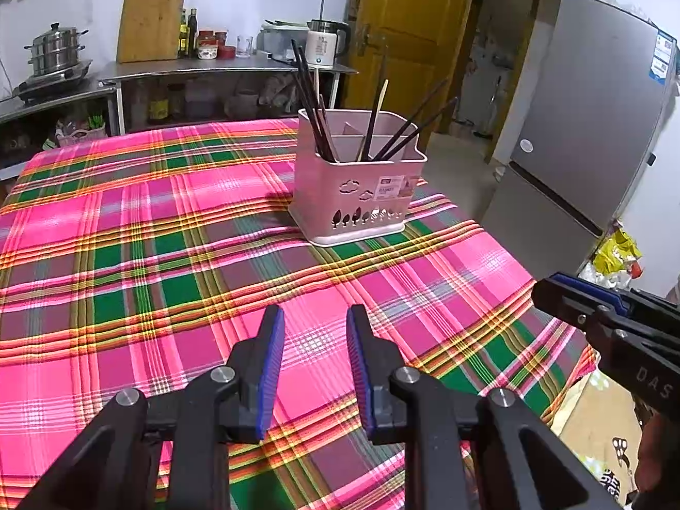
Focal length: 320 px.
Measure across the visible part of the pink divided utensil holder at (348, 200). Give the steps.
Physical size ≈ 15.4 cm
Edge pixels: (295, 173), (415, 185)
Apparent size = √((415 − 295)² + (185 − 173)²) = 121 px
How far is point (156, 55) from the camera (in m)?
1.248
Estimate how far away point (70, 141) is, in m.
0.956
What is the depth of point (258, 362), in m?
0.088
